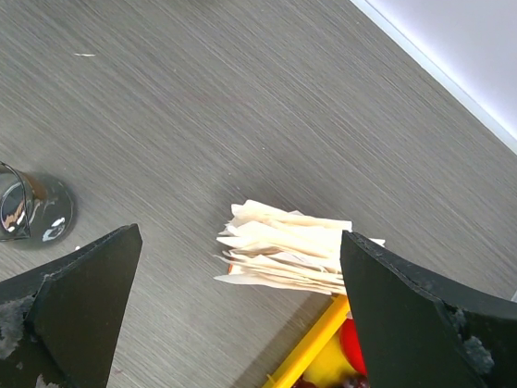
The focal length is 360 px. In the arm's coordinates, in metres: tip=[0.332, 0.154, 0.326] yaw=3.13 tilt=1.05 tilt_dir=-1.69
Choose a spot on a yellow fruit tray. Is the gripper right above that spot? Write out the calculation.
Yellow fruit tray: at (320, 369)
Where the gripper would land: (195, 248)
Offset right in the picture ≈ 0.161 m
Offset up in the picture ≈ -0.149 m
Picture right, in the arm's axes = (cos(yaw), sin(yaw)) = (cos(3.13), sin(3.13)) = (-1.000, 0.012)
Picture up, in the arm's axes = (-sin(yaw), cos(yaw)) = (-0.012, -1.000)
Move = offset right * picture right + offset up * picture up = 0.161 * (-1.000, 0.012) + (-0.149) * (-0.012, -1.000) = (-0.159, 0.151) m
New position = tip + move = (0.332, 0.154) + (-0.159, 0.151) = (0.173, 0.305) m
Distance to move = sqrt((-0.159)^2 + 0.151^2) = 0.219 m
Lined up (within 0.02 m)? 0.219 >= 0.02, so no
